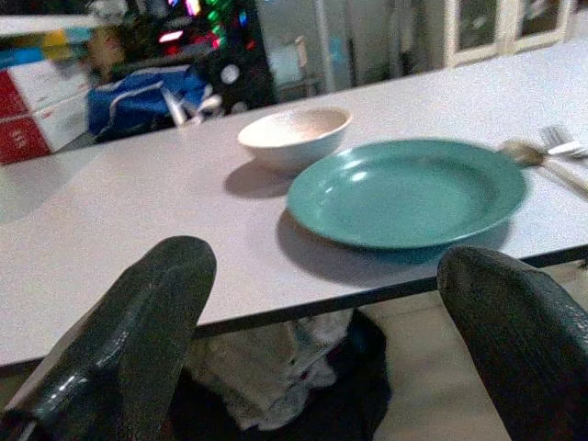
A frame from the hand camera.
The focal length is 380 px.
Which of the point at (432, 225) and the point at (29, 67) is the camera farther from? point at (29, 67)
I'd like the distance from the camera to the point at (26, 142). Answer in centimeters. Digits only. 91.3
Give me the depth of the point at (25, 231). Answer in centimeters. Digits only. 51.8
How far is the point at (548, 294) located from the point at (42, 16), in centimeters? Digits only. 114.7
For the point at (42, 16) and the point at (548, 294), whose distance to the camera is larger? point at (42, 16)
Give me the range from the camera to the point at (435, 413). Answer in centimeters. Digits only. 82.8
